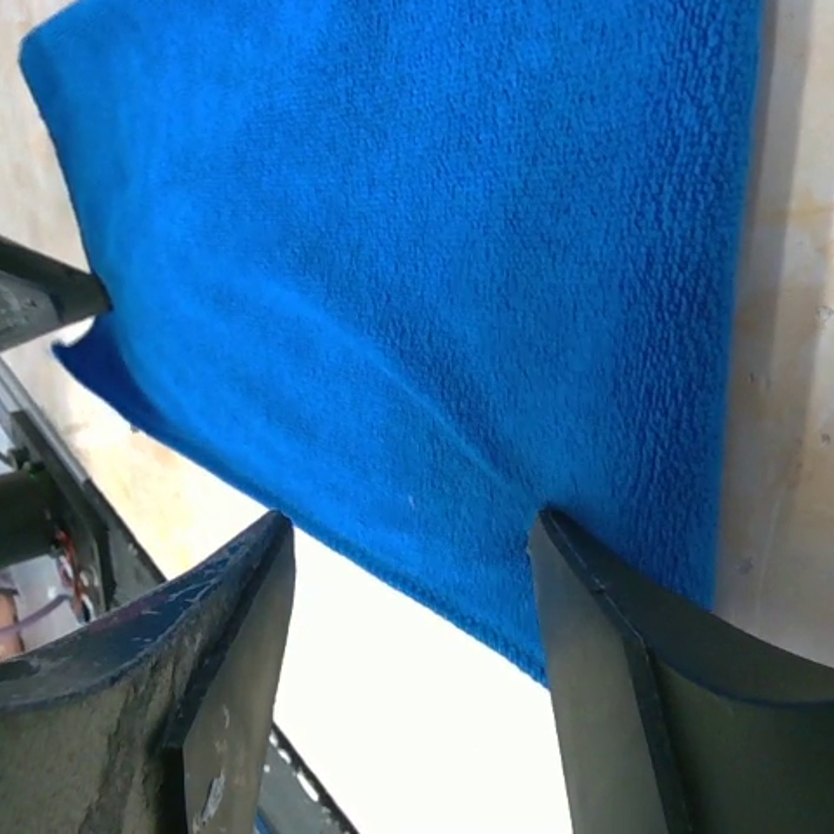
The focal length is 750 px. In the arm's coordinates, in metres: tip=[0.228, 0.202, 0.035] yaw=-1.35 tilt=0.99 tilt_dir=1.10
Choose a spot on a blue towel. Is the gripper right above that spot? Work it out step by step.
Blue towel: pixel (409, 190)
Spot straight below the gripper: (498, 497)
Offset right in the image ≈ -0.026 m
Offset up in the image ≈ 0.064 m
Image right, in the arm's axes = (cos(yaw), sin(yaw)) = (cos(-1.35), sin(-1.35)) = (0.219, -0.976)
Image up, in the arm's axes = (-sin(yaw), cos(yaw)) = (0.976, 0.219)
Move = offset right × image right + offset up × image up = -0.026 × (0.219, -0.976) + 0.064 × (0.976, 0.219) = (0.057, 0.039) m
Target = tip + move = (0.228, 0.202) + (0.057, 0.039) = (0.285, 0.241) m
Distance to move = √(0.057² + 0.039²) = 0.069 m
Lined up (within 0.02 m)? 0.069 ≥ 0.02, so no
